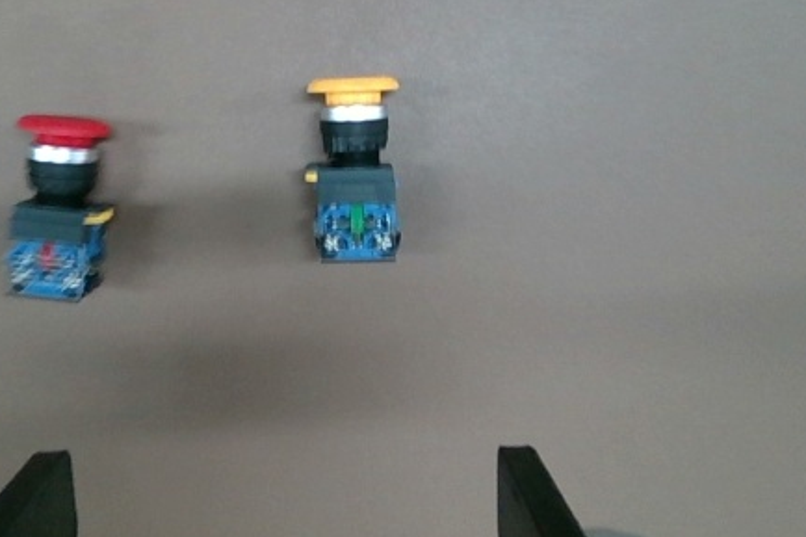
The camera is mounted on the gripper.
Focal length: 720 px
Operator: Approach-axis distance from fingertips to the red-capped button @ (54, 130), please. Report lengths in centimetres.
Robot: About 15.3 centimetres.
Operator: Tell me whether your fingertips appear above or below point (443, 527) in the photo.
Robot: The fingertips appear above point (443, 527) in the photo.
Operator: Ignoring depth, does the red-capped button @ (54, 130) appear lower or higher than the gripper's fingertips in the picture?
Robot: The red-capped button @ (54, 130) is higher in the picture.
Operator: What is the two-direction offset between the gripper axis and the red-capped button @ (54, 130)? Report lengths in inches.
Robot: It's 4.2 inches to the left and 2.8 inches up.
